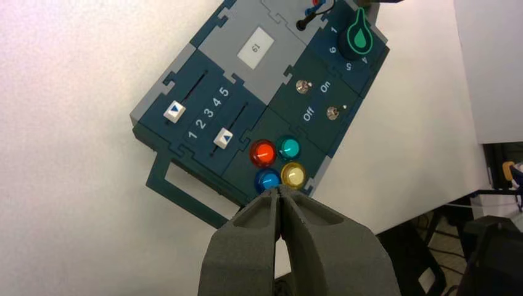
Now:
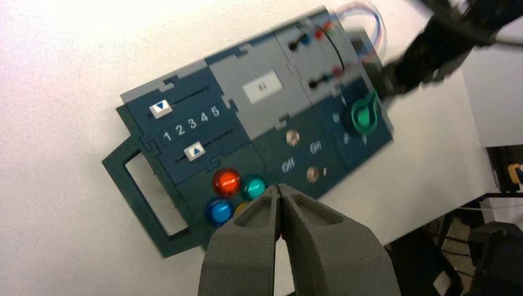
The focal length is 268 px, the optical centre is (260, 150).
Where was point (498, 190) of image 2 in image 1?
[491, 187]
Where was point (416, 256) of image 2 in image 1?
[404, 252]
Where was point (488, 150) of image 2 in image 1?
[483, 145]
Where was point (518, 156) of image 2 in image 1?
[515, 154]
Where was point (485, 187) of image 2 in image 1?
[478, 182]
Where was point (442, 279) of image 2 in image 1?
[427, 275]
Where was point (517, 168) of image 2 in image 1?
[511, 166]
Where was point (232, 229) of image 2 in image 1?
on the gripper
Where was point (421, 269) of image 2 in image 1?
[408, 265]
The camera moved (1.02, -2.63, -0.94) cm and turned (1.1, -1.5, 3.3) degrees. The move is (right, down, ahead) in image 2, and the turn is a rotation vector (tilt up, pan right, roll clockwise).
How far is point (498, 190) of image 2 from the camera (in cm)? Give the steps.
In image 1: (491, 187)
Lens distortion: small
Without the rotation = (491, 187) rotated by (-1.1, 1.5, -3.3) degrees = (506, 179)
Shift in y = 179 − 190 = -11 px
Pixels from centre = 179 − 150 = 29 px
Depth = (focal length × move down − pixels from centre × move ahead) / shift = (268 × (-2.63) − 29 × (-0.94)) / (-11) = (-704.84 − (-27.26)) / (-11) = -677.58 / (-11) = 61.6 cm
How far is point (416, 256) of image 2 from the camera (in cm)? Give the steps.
In image 1: (404, 252)
Lens distortion: small
Without the rotation = (404, 252) rotated by (-1.1, 1.5, -3.3) degrees = (420, 251)
Shift in y = 251 − 256 = -5 px, too small to triangulate
Depth ≈ 105.6 cm
